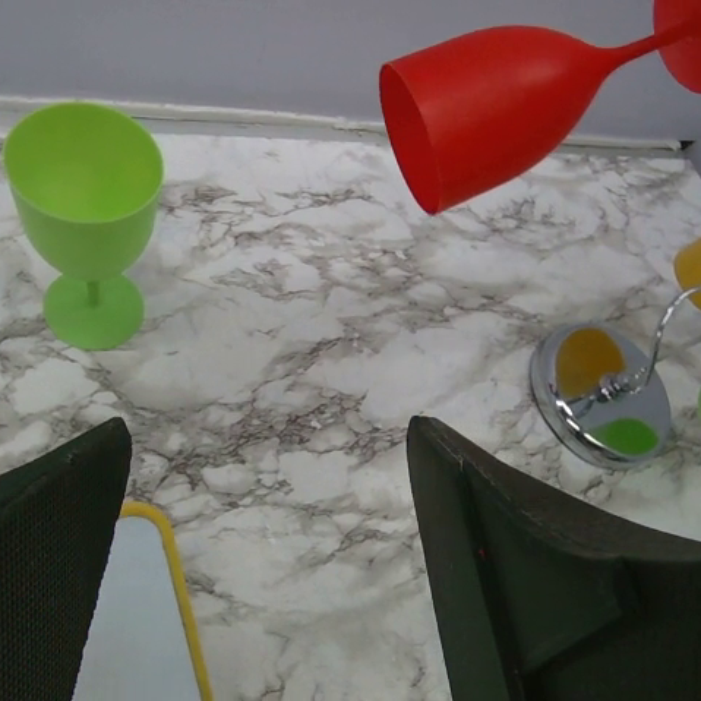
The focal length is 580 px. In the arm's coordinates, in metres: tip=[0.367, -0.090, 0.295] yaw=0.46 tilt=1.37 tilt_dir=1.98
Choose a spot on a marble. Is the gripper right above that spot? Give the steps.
Marble: pixel (322, 313)
Spot straight below the gripper: (174, 572)
Error right in the picture: about 0.109 m
Error up in the picture: about 0.220 m
Picture right, in the arm's axes = (cos(yaw), sin(yaw)) = (cos(0.46), sin(0.46)) = (0.896, 0.444)
Picture up, in the arm's axes = (-sin(yaw), cos(yaw)) = (-0.444, 0.896)
Move = error right * picture right + error up * picture up = 0.109 * (0.896, 0.444) + 0.220 * (-0.444, 0.896) = (0.000, 0.246) m
Goal = tip + move = (0.367, -0.090) + (0.000, 0.246) = (0.367, 0.156) m
Length of the move = sqrt(0.000^2 + 0.246^2) = 0.246 m
Lined up (within 0.02 m)? 0.246 >= 0.02, so no
